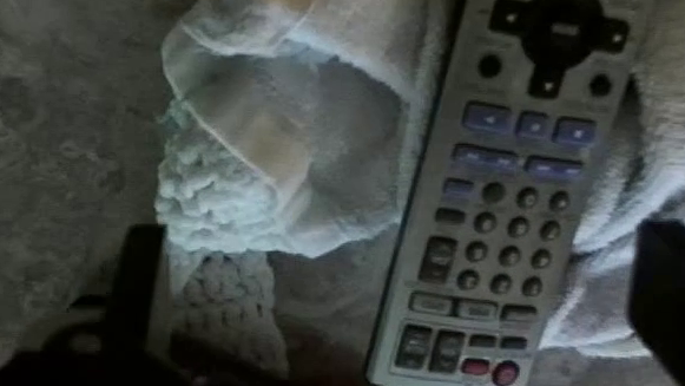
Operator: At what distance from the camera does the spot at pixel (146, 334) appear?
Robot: 0.124 m
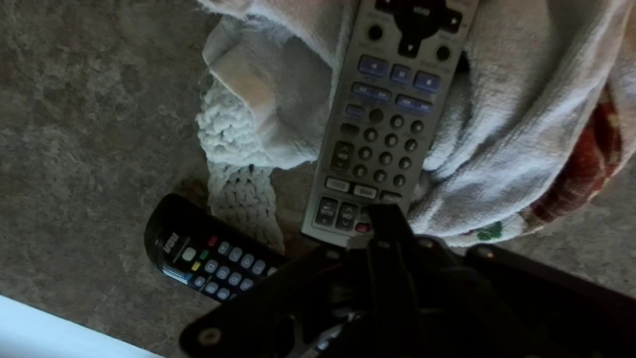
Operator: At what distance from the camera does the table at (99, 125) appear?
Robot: 0.226 m
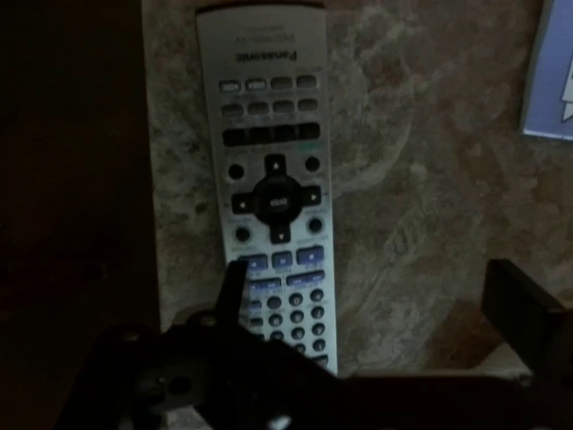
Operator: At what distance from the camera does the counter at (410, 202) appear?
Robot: 0.221 m
